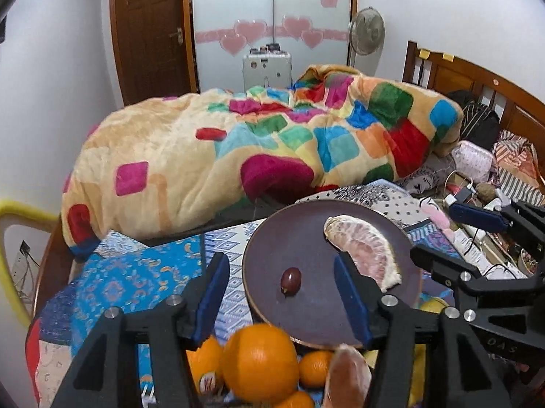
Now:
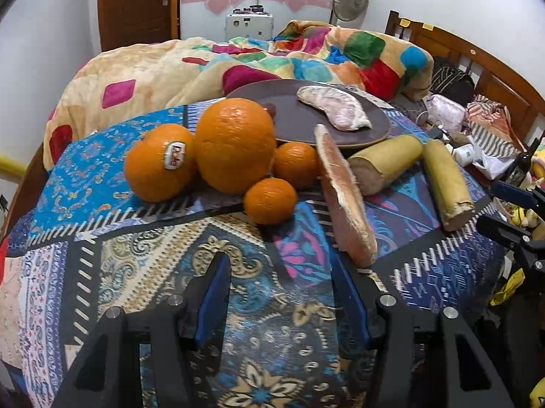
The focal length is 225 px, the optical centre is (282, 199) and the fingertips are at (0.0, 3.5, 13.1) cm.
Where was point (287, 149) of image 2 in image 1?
[312, 363]
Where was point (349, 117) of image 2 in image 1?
[378, 277]
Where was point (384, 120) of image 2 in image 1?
[415, 271]
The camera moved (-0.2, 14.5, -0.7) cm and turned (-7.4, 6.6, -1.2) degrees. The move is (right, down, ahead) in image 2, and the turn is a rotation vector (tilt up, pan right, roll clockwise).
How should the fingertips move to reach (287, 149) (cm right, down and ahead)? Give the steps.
Match in image 1: (312, 363)
Lens distortion: too large to triangulate
Estimated depth ≈ 15.7 cm
Right of the camera = (x - centre x) * depth / focal length = (287 - 282) * 15.7 / 225 = 0.3 cm
Down from the camera = (y - centre y) * depth / focal length = (149 - 199) * 15.7 / 225 = -3.5 cm
Offset = (right, down, depth) - fingertips = (0.3, -3.5, 15.7) - (0.0, 3.5, 13.1) = (0.3, -7.0, 2.6) cm
Between the fingers? no
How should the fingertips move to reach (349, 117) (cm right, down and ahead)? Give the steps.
Match in image 1: (378, 277)
Lens distortion: too large to triangulate
Estimated depth ≈ 23.1 cm
Right of the camera ≈ 7.4 cm
Down from the camera ≈ -9.2 cm
Offset = (right, down, depth) - fingertips = (7.4, -9.2, 23.1) - (0.0, 3.5, 13.1) = (7.4, -12.7, 10.0) cm
Between the fingers? no
